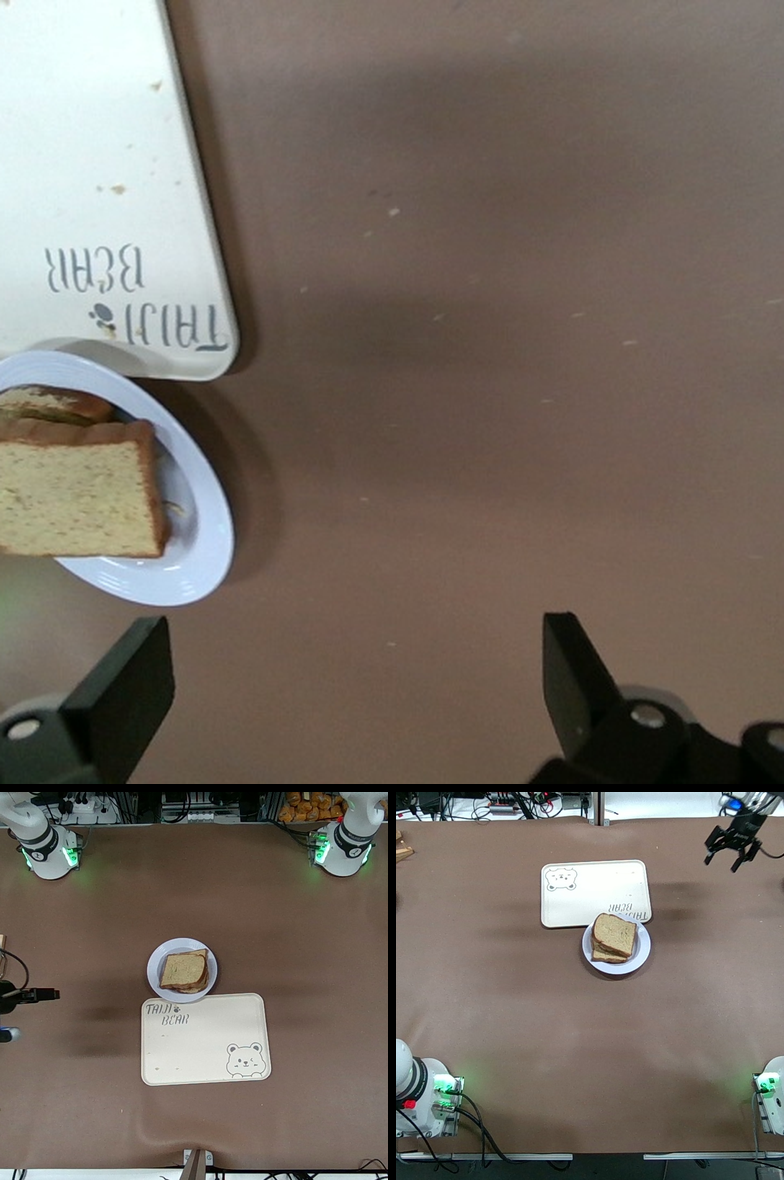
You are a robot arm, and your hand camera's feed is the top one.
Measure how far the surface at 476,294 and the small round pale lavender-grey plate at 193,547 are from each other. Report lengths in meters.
Somewhere around 0.286 meters.
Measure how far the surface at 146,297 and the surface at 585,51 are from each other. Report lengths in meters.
Somewhere around 0.287 meters.
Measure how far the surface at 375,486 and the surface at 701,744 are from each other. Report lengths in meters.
Somewhere around 0.318 meters.
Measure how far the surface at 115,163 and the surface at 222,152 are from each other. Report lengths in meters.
Somewhere around 0.072 meters.
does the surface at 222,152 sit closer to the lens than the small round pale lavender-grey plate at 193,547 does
Yes
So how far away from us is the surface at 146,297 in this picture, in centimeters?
40.2 centimeters from the camera.
